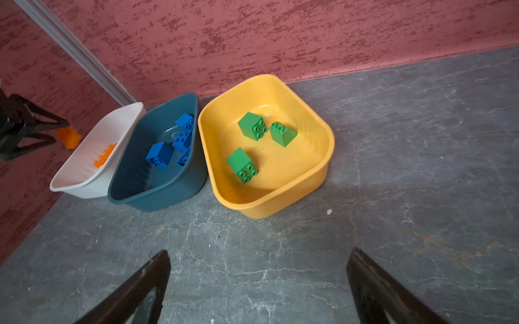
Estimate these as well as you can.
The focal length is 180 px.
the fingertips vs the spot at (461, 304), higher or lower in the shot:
higher
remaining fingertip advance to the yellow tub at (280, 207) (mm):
123
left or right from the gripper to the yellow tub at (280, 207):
right
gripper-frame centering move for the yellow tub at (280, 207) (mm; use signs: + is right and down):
(34, 74)
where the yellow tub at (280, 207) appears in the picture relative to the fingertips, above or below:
above
